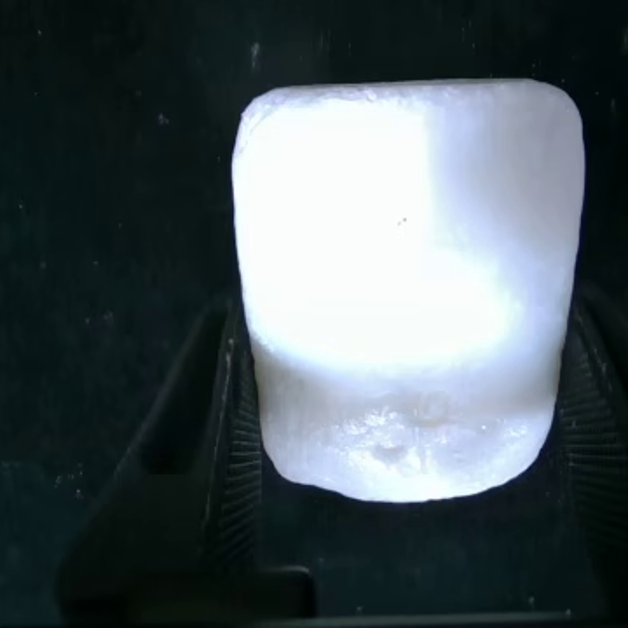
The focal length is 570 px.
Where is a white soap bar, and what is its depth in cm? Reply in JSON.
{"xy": [409, 182], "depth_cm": 9.3}
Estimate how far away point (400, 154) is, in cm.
9.1
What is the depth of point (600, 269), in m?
0.122
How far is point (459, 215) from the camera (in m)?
0.095
